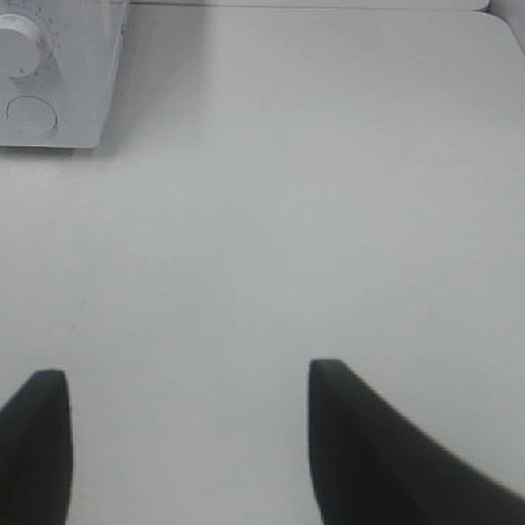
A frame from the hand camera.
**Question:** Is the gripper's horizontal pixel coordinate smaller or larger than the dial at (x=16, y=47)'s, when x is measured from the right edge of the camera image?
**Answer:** smaller

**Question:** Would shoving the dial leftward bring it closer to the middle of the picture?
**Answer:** no

